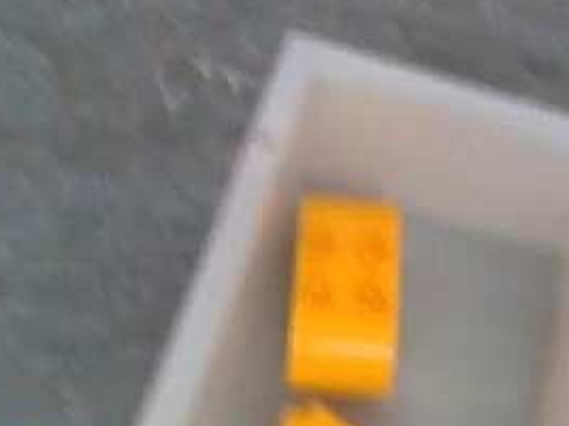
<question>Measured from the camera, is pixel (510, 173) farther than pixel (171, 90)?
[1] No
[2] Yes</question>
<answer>1</answer>
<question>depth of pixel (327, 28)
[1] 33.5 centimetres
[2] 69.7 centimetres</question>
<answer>1</answer>
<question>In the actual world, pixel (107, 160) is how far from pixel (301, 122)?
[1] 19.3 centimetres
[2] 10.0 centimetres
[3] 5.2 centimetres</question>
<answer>2</answer>
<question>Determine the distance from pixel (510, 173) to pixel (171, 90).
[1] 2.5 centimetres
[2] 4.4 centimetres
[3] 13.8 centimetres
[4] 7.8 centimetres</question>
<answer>3</answer>
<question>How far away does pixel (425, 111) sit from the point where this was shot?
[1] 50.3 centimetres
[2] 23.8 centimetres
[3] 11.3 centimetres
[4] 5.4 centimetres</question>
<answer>2</answer>
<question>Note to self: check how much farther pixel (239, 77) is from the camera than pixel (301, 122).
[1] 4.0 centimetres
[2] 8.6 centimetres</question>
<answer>2</answer>
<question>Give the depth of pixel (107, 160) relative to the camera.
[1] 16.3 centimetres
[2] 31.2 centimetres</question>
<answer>2</answer>
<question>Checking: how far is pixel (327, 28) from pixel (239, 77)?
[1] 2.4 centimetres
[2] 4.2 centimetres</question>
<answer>2</answer>
